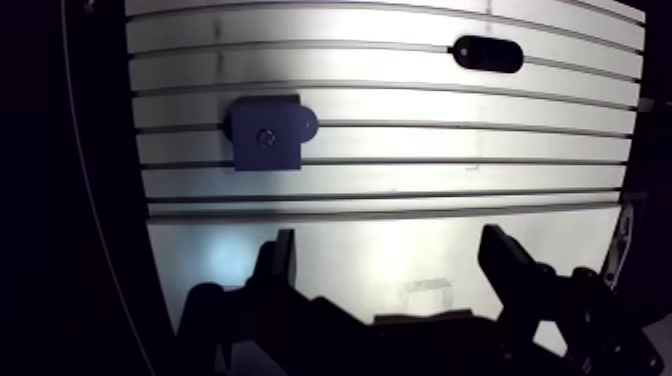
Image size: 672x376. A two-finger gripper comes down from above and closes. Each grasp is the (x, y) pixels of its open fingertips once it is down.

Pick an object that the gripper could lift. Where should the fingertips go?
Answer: [[488, 78], [489, 30]]

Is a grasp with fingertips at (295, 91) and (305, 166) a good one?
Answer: Yes

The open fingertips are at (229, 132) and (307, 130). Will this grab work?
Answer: Yes

